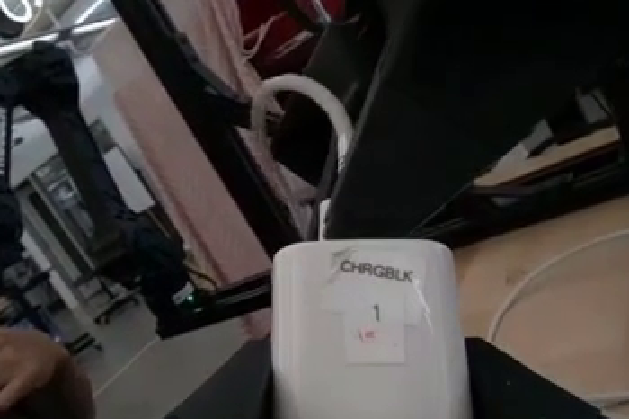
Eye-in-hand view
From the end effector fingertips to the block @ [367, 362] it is 2.0 cm.
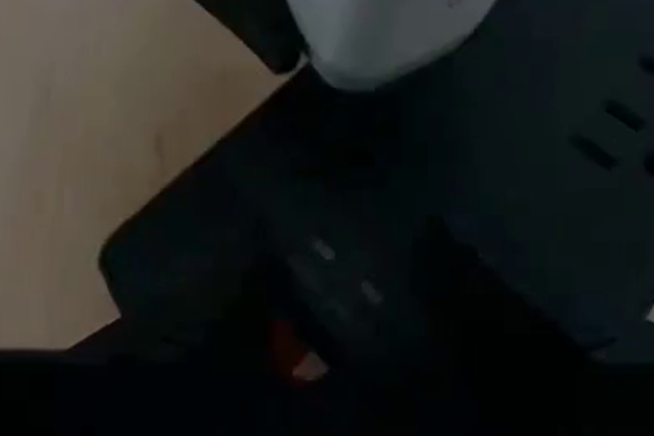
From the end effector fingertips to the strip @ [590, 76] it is 6.8 cm.
